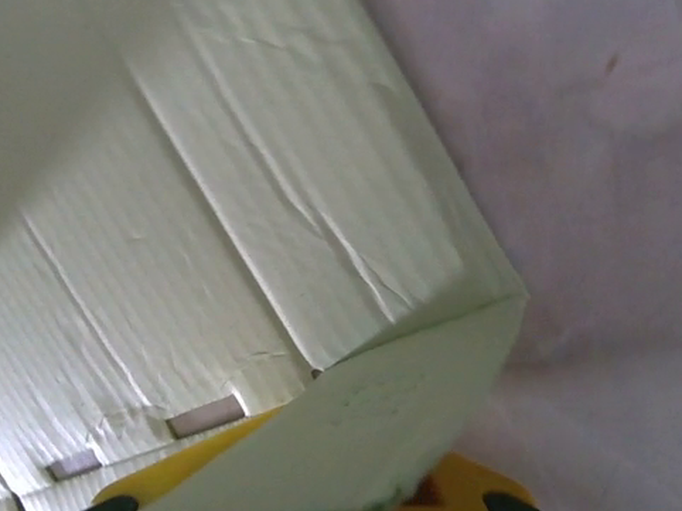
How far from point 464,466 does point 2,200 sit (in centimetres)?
10.2

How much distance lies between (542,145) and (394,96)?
0.069ft

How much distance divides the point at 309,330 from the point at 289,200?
0.023 m

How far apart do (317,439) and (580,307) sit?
0.135ft

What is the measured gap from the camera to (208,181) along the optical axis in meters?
0.093

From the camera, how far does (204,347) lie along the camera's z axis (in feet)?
0.349

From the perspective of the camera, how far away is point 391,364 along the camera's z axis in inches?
3.46

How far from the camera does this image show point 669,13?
66mm

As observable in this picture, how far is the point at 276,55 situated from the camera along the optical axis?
0.082 metres

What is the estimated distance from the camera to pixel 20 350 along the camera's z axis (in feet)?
0.410

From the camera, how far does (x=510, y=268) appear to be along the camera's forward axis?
0.082 metres

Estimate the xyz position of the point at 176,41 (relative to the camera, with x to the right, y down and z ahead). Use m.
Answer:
(-0.027, -0.034, 0.086)

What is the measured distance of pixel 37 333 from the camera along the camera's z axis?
12.1 cm

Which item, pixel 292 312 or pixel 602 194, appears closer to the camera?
pixel 602 194

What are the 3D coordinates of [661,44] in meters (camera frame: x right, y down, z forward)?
(0.038, -0.025, 0.067)

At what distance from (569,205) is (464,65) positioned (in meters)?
0.024

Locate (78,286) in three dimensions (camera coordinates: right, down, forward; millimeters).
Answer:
(-55, 7, 112)

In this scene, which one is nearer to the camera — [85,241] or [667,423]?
[667,423]

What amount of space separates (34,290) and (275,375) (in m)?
0.058

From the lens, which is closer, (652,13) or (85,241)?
(652,13)

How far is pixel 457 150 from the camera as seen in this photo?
7.9 centimetres
